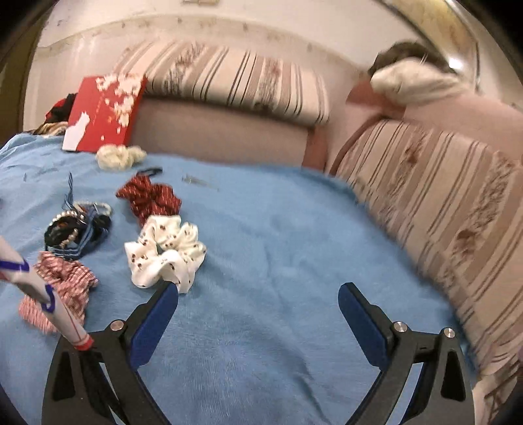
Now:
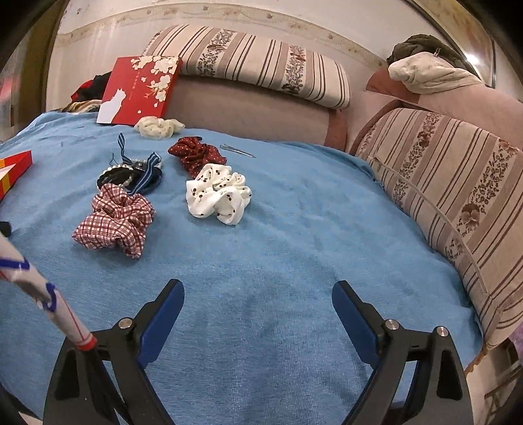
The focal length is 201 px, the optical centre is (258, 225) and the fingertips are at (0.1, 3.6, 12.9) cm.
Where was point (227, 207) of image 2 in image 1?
[172, 276]
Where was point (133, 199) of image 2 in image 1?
[69, 270]
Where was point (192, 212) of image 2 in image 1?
[134, 281]
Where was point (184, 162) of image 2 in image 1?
[133, 208]
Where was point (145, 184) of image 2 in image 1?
[89, 241]
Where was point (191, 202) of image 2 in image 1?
[132, 269]
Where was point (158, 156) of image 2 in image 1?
[98, 209]
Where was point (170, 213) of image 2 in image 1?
[112, 281]
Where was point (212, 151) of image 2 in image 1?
[165, 192]
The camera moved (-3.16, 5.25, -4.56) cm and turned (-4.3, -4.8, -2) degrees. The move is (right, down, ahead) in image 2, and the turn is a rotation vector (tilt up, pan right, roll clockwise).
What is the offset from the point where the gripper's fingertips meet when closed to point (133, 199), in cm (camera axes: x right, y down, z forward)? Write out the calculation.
In image 1: (69, 270)
Lens distortion: too large to triangulate
Estimated depth ≈ 17.8 cm
Right of the camera ≈ -13.0 cm
Down from the camera ≈ -2.7 cm
From the fingertips = (right, down, depth) - fingertips = (-13.0, -2.7, 17.8) - (0.1, 3.6, 12.9) = (-13.1, -6.3, 4.9) cm
Would the fingertips close on that exact spot? no
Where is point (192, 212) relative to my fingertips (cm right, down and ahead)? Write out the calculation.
In image 1: (134, 281)
Lens distortion: too large to triangulate
Estimated depth ≈ 21.7 cm
Right of the camera ≈ -7.4 cm
Down from the camera ≈ -1.5 cm
From the fingertips = (right, down, depth) - fingertips = (-7.4, -1.5, 21.7) - (0.1, 3.6, 12.9) = (-7.5, -5.1, 8.8) cm
Would the fingertips close on that exact spot? no
